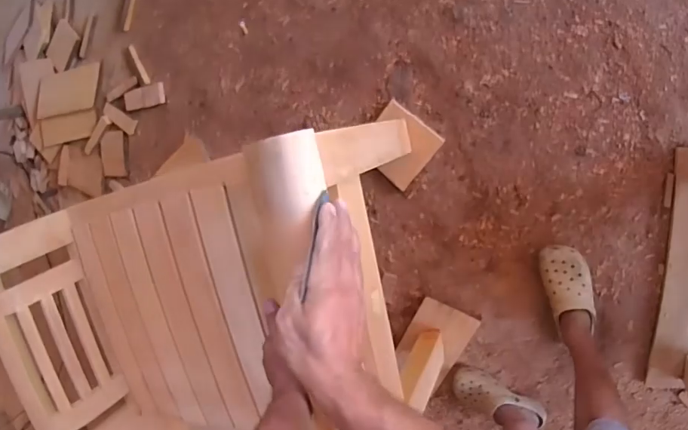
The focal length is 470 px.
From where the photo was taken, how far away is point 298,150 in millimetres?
430

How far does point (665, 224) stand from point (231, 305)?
0.947m

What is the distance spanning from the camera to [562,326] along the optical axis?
0.961 metres

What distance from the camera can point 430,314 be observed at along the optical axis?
1117mm

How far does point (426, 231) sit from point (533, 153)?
31.6 centimetres

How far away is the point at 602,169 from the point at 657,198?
0.485 ft

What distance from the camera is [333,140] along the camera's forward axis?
2.250 ft

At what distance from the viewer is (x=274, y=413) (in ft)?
1.533

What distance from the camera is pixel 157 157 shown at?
1.356 meters

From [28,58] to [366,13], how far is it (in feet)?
4.106

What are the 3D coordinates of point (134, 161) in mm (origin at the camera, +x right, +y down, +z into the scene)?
(-674, -190, 1392)

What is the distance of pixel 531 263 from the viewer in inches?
40.08

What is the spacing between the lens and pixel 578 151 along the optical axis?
925mm

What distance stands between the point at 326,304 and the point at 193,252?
20.81 inches

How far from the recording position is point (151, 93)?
1274 mm

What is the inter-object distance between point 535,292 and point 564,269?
0.107m

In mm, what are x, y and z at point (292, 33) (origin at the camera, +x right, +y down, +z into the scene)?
(-133, -459, 1101)

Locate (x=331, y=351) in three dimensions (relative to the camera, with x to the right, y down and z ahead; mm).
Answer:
(-10, 111, 369)
